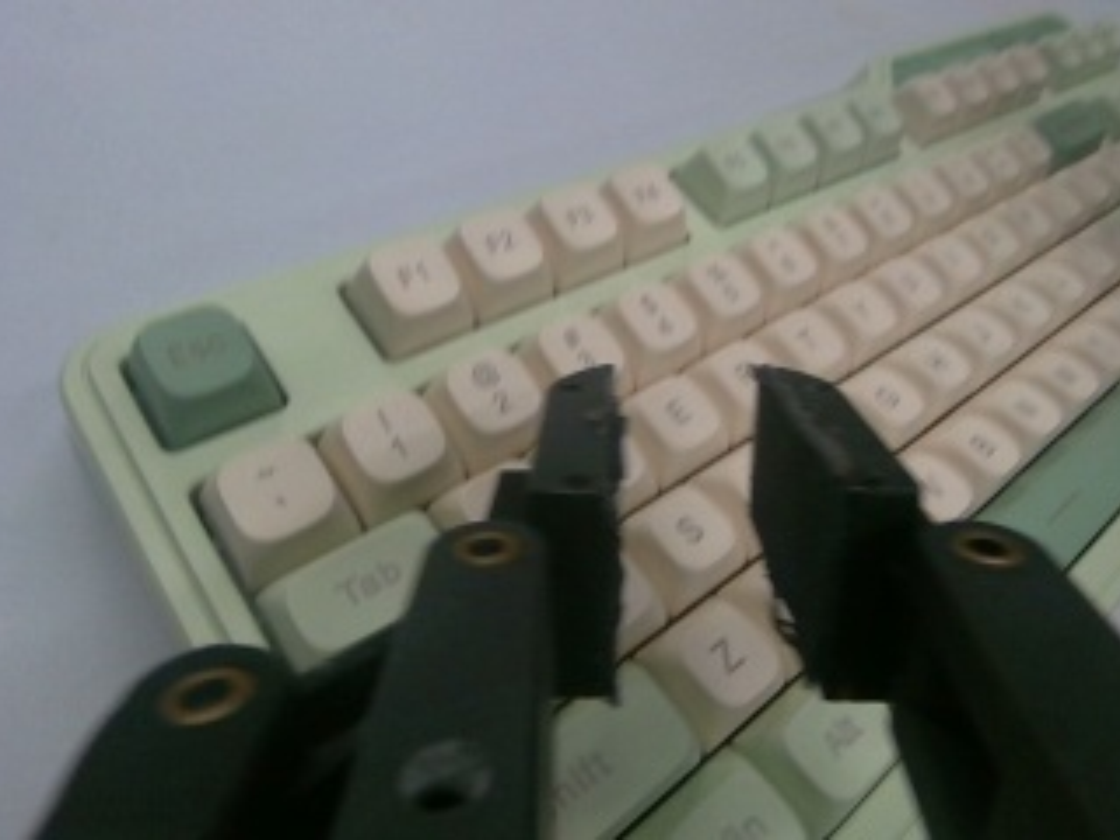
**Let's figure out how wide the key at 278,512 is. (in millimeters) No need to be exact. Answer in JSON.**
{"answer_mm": 18}

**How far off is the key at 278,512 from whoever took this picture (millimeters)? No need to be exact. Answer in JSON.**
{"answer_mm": 108}

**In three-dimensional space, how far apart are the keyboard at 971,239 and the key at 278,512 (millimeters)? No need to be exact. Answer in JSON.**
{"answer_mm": 175}

